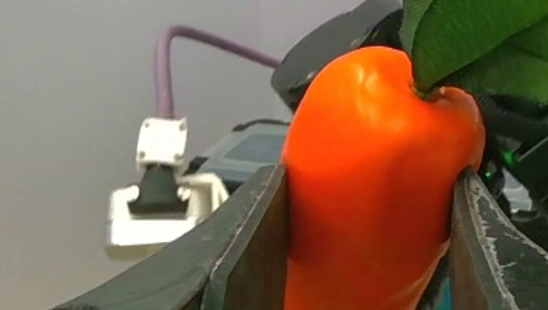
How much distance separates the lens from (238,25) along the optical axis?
99.9 cm

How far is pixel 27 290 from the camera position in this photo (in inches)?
31.23

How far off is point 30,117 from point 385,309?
0.671 metres

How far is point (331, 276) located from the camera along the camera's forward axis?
0.145 metres

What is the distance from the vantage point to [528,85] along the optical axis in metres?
0.129

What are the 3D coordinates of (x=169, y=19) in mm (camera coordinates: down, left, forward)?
(-177, 132, 889)

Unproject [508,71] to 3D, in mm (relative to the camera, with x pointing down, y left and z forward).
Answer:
(-16, -47, 128)

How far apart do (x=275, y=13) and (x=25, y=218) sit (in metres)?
0.450

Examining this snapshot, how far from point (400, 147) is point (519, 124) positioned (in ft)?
0.554

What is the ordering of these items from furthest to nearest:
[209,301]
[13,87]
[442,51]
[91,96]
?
[91,96]
[13,87]
[442,51]
[209,301]

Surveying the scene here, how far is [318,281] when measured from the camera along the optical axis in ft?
0.482

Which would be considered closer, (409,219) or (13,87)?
(409,219)

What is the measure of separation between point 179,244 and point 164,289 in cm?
1.8

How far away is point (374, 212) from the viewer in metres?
0.135

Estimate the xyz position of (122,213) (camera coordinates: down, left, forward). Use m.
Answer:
(0.022, 0.058, 0.287)

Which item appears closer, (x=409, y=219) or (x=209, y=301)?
(x=209, y=301)

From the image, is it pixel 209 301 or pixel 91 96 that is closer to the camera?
pixel 209 301

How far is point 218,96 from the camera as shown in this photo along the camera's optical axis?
98.3 centimetres

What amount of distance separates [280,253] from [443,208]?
3.5 centimetres

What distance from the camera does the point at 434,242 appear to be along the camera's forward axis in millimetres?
141

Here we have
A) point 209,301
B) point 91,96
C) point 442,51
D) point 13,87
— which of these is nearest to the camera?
point 209,301

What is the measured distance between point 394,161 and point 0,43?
0.663m

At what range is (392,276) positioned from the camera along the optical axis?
142mm
